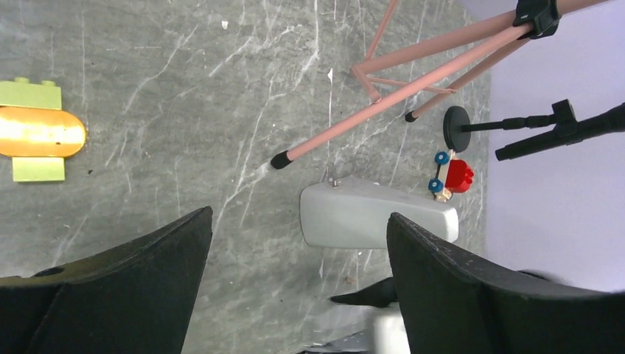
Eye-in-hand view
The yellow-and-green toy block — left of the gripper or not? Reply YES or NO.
YES.

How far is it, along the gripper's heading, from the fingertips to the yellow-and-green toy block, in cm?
10.6

